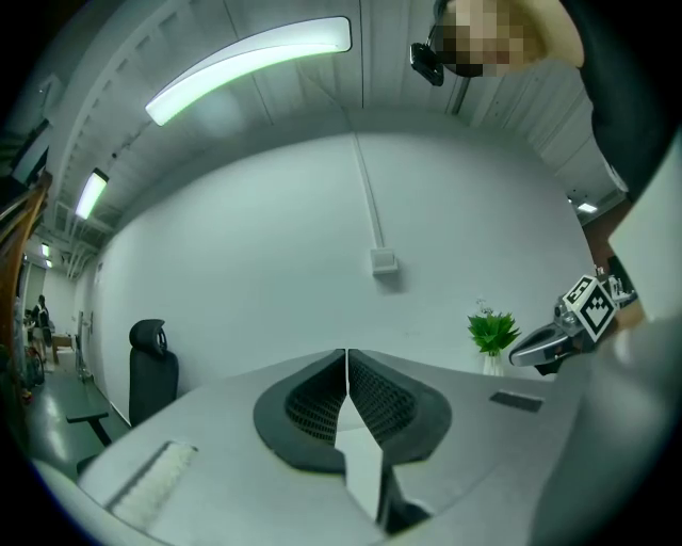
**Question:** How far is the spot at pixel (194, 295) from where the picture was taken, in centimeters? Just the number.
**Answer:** 61.3

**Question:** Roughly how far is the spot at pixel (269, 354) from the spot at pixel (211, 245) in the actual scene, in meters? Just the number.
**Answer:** 0.603

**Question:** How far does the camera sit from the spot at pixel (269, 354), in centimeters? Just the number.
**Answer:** 53.0

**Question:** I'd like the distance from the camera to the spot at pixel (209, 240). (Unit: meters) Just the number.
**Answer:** 0.680

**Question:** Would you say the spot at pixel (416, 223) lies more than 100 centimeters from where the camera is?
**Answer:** no

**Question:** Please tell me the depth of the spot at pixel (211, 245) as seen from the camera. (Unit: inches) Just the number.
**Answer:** 26.4

